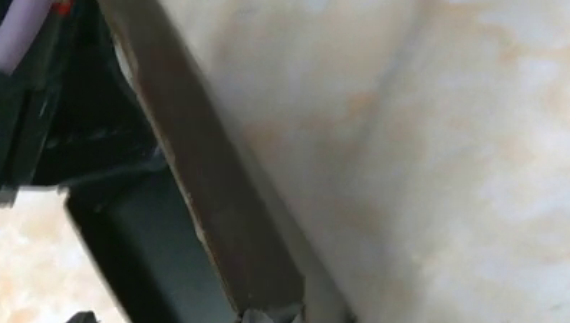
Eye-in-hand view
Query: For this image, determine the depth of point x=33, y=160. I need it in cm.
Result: 22.2 cm.
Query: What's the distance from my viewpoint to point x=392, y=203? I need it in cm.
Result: 26.6 cm.
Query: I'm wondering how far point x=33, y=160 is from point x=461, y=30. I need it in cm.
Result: 17.6 cm.
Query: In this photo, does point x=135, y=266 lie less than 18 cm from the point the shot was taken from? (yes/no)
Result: No.
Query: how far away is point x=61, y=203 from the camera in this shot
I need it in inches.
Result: 12.8 in.
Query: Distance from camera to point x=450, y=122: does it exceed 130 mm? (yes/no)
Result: Yes.
